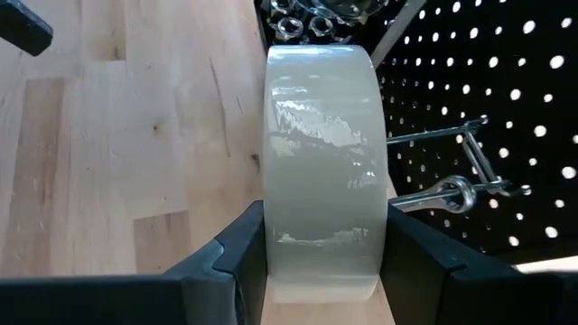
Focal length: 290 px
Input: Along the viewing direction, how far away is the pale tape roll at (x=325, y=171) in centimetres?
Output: 8
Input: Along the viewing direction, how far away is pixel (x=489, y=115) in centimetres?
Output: 19
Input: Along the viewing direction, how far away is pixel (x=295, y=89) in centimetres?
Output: 9
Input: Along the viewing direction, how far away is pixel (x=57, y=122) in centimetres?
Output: 27
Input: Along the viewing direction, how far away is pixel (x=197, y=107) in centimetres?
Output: 31
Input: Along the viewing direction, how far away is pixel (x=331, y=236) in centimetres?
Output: 9
